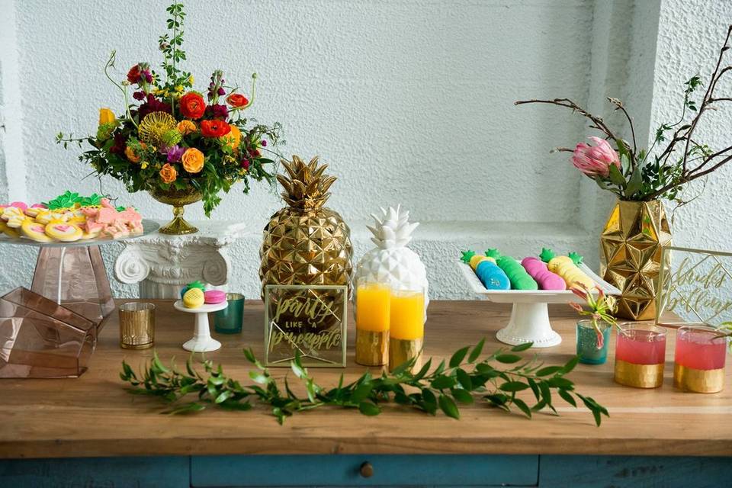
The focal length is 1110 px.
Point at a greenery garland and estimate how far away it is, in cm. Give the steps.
Pixel: (371, 389)
Opposite edges: (131, 389), (604, 408)
Size in pixels = √((604 − 131)² + (408 − 389)²) = 473 px
True size ≈ 74.9 cm
Depth = focal length × true size / size in pixels = 1110 × 74.9 / 473 = 175.8 cm
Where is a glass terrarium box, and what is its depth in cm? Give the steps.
Pixel: (306, 325)
Opposite edges: (264, 321), (346, 328)
Size in pixels = √((346 − 264)² + (328 − 321)²) = 82 px
True size ≈ 14.1 cm
Depth = focal length × true size / size in pixels = 1110 × 14.1 / 82 = 190.9 cm
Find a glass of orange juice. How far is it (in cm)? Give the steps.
Pixel: (372, 322)
Opposite edges: (372, 280), (372, 365)
Size in pixels = 365 − 280 = 85 px
True size ≈ 14.5 cm
Depth = focal length × true size / size in pixels = 1110 × 14.5 / 85 = 189.4 cm
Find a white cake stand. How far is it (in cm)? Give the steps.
Pixel: (530, 308)
Opposite edges: (470, 287), (618, 294)
Size in pixels = √((618 − 470)² + (294 − 287)²) = 148 px
True size ≈ 27.2 cm
Depth = focal length × true size / size in pixels = 1110 × 27.2 / 148 = 204.0 cm
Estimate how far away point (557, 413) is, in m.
1.742
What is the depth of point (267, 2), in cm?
286.2
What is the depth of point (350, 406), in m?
1.748
